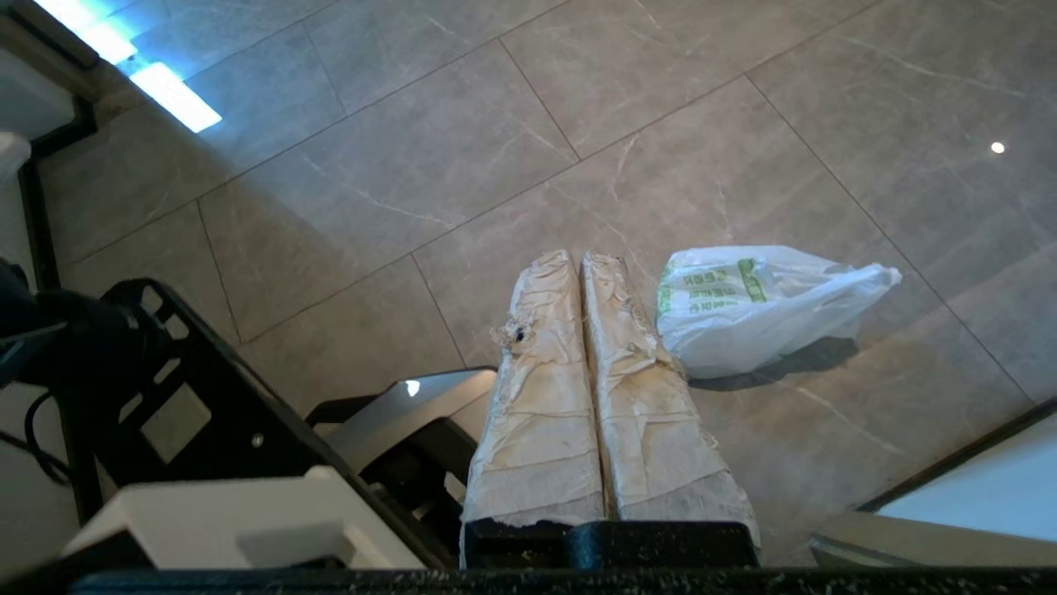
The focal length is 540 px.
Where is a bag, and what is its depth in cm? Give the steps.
Position in the image: (754, 300)
Endpoints: (657, 312), (860, 312)
Span in pixels = 860 - 657 = 203 px
Physical span ~ 29.3 cm
Distance from the camera = focal length * physical span / span in pixels = 540 * 29.3 / 203 = 77.9 cm
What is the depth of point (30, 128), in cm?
130.1
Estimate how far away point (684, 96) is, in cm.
114.2
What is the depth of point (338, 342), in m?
1.075
